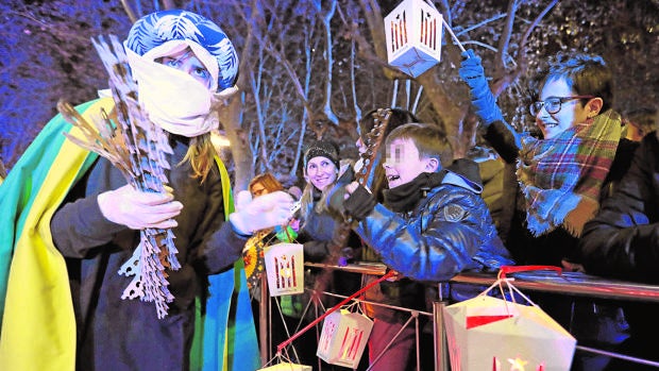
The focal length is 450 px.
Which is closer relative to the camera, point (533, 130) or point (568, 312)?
point (568, 312)

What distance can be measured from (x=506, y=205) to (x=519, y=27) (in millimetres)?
2142

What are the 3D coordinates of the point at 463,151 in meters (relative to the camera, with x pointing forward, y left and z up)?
(4.52, -1.36, 0.34)

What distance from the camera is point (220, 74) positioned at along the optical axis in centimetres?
175

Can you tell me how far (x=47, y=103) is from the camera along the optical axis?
2.67 metres

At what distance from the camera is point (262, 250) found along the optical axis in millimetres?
2750

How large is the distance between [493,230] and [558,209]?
0.37m

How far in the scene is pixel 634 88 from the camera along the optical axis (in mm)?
3553

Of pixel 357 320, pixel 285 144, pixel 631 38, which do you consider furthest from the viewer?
pixel 285 144

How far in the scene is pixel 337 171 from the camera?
3.01 meters

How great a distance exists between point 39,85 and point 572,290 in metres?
2.91

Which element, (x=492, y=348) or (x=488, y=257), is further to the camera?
(x=488, y=257)

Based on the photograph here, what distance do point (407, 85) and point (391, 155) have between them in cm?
285

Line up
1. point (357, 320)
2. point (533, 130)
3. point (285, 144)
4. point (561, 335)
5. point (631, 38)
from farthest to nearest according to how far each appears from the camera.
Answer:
point (285, 144) → point (631, 38) → point (533, 130) → point (357, 320) → point (561, 335)

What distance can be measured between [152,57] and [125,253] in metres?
0.73

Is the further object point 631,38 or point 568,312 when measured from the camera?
point 631,38

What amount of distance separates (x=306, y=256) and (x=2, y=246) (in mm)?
1758

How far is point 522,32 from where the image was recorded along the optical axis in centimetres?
413

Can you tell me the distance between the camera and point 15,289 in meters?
1.42

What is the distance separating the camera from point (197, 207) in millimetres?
1865

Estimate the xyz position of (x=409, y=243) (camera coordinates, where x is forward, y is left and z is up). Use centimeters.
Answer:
(175, -31, -23)

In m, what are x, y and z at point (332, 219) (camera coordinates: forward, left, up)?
(2.32, -0.01, -0.18)

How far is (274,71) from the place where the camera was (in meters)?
4.27
